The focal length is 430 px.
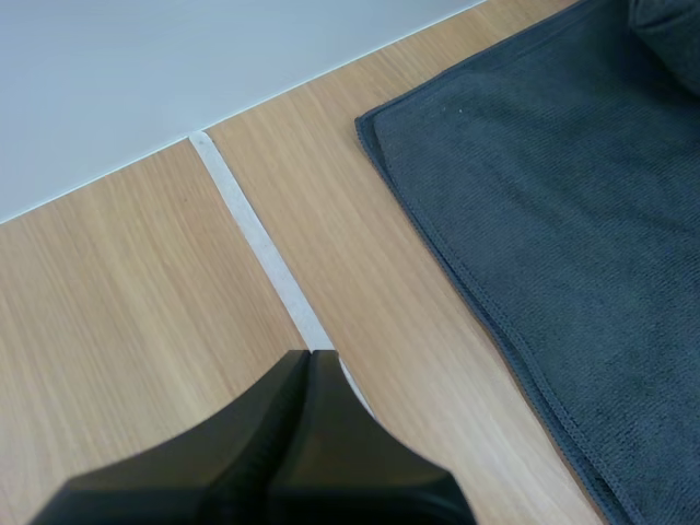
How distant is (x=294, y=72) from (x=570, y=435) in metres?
0.25

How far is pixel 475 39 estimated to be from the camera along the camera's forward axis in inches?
11.09

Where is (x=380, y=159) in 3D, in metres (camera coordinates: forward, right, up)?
(0.255, 0.014, 0.058)

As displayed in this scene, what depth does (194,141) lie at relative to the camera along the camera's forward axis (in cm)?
25.1

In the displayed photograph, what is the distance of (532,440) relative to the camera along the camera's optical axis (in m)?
0.22

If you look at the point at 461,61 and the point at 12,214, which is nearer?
the point at 12,214

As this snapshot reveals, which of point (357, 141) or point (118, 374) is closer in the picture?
point (118, 374)

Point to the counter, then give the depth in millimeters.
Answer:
(109, 327), 224 millimeters

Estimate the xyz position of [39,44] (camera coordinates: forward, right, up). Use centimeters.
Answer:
(15.6, -11.6, 7.8)

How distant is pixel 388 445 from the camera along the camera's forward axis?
69 mm

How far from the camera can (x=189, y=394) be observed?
8.60 inches

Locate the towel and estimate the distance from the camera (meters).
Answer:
(547, 219), 0.251 meters

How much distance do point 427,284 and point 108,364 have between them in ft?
0.57

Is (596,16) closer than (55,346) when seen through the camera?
No

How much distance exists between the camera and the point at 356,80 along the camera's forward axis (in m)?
0.27

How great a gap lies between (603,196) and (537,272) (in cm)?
6.6

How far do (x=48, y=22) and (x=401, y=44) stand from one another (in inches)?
7.71

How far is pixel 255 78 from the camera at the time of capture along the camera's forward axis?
0.782ft

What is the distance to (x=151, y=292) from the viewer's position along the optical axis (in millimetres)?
229
